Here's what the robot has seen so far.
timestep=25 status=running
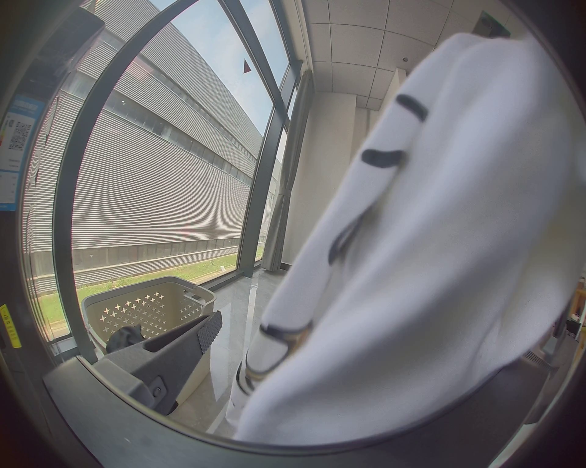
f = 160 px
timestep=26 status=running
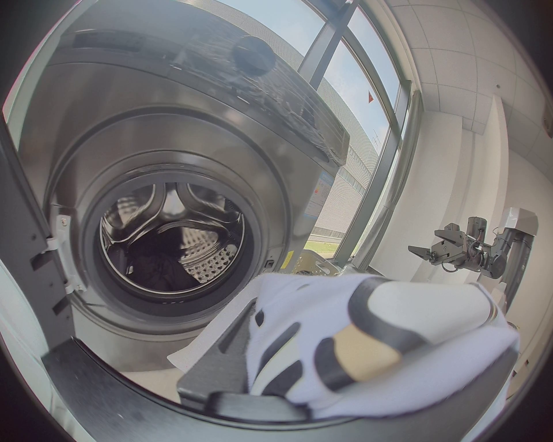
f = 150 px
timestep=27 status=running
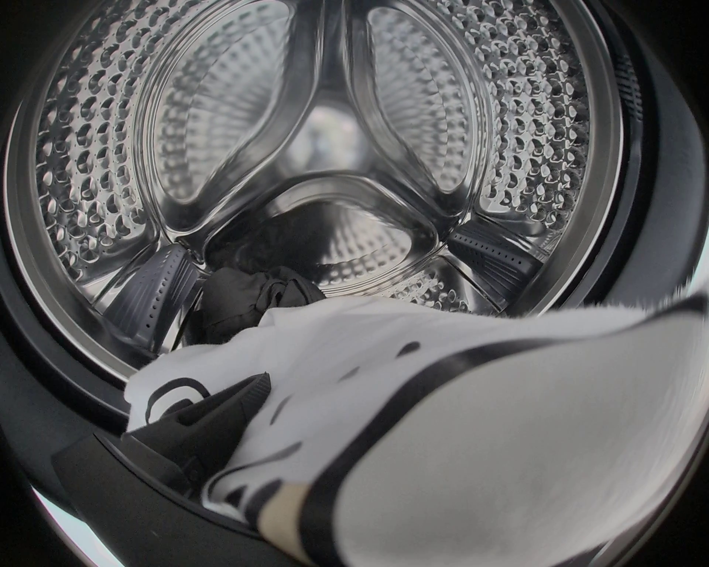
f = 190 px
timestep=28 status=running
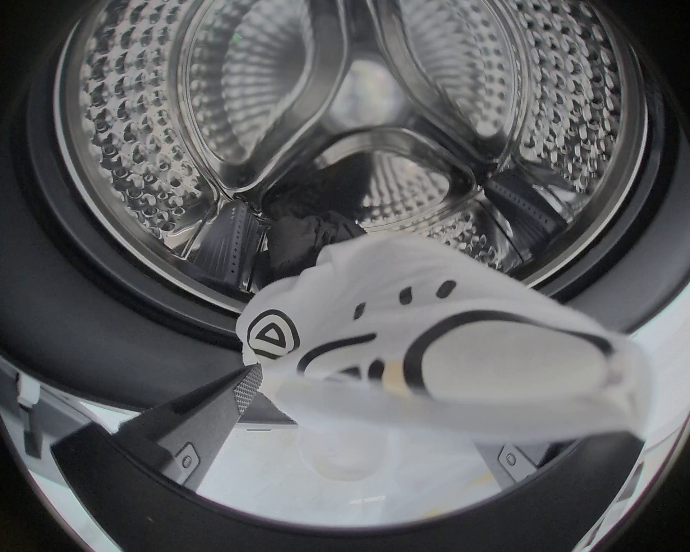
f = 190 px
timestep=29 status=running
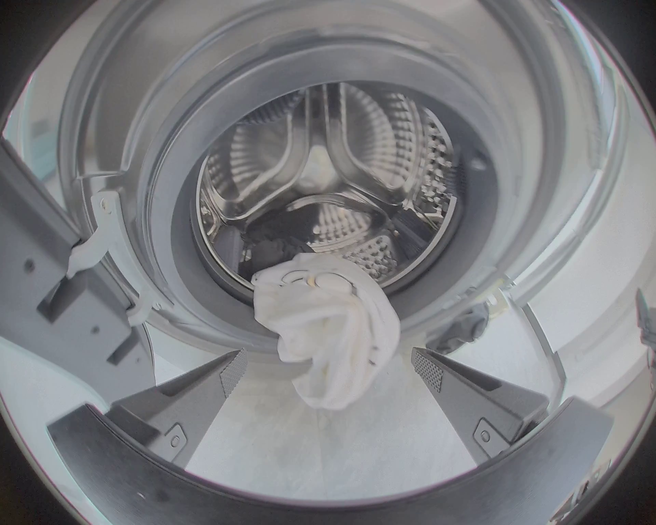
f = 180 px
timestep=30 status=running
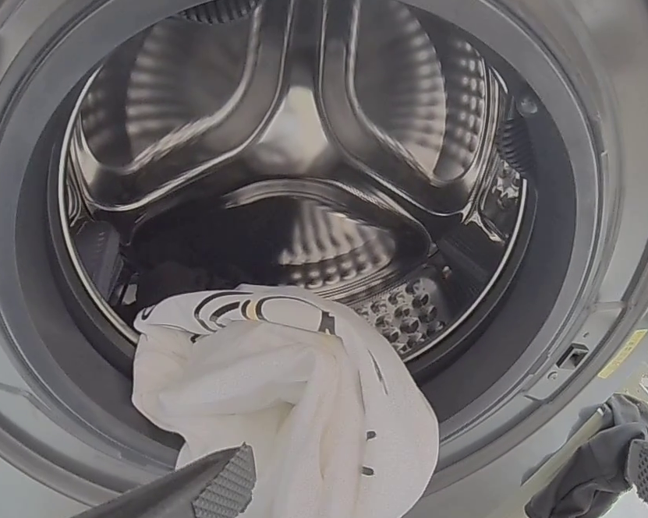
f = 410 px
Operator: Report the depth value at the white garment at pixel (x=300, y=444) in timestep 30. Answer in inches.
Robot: 7.6 inches
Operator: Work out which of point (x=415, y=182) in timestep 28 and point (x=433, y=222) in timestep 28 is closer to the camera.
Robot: point (x=415, y=182) in timestep 28
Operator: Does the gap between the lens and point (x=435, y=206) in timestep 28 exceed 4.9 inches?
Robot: yep
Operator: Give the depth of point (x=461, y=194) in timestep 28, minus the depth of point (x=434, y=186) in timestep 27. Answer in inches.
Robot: 1.2 inches
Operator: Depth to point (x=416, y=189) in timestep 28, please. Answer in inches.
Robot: 8.9 inches
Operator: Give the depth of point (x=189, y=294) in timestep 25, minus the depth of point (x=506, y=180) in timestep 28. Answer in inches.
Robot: 6.9 inches
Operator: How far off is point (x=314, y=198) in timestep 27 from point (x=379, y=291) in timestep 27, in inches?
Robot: 6.3 inches
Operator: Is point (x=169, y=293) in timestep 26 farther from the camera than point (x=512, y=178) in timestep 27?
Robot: yep
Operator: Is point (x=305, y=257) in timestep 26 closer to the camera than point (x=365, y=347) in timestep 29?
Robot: nope
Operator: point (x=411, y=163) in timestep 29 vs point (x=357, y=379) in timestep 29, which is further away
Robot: point (x=411, y=163) in timestep 29
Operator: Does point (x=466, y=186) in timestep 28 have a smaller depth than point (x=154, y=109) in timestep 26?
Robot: nope
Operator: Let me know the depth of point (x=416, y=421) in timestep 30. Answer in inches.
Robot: 8.1 inches
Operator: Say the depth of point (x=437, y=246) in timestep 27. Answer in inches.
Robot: 9.8 inches
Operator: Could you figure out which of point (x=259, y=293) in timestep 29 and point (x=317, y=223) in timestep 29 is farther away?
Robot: point (x=317, y=223) in timestep 29
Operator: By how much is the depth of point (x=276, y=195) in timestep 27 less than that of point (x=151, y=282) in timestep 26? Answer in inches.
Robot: 6.7 inches
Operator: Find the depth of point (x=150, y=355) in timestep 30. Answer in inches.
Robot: 11.1 inches
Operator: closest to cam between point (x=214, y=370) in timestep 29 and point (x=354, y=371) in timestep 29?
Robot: point (x=214, y=370) in timestep 29
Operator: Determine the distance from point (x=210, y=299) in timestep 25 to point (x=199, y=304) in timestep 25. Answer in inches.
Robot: 1.3 inches
